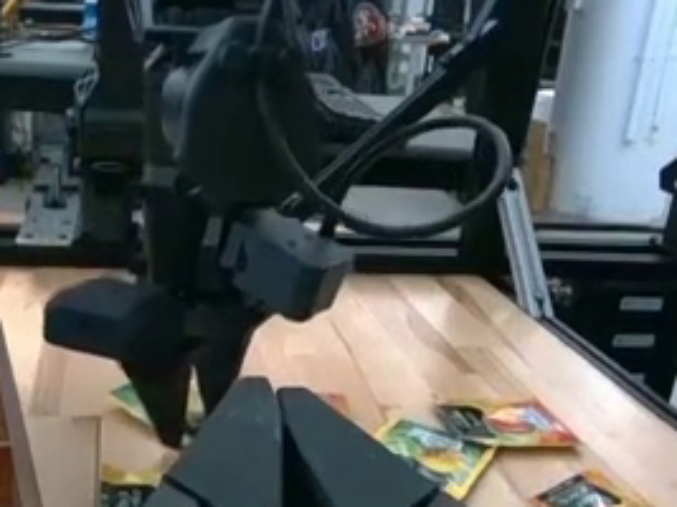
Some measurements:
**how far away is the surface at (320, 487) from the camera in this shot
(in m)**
~0.077 m

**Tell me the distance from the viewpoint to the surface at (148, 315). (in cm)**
~33.8 cm

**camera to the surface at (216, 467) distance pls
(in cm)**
~7.7 cm

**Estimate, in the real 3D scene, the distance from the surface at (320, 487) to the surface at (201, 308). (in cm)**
~26.9 cm

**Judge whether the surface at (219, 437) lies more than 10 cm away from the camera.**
no

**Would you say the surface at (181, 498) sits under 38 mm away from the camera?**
no

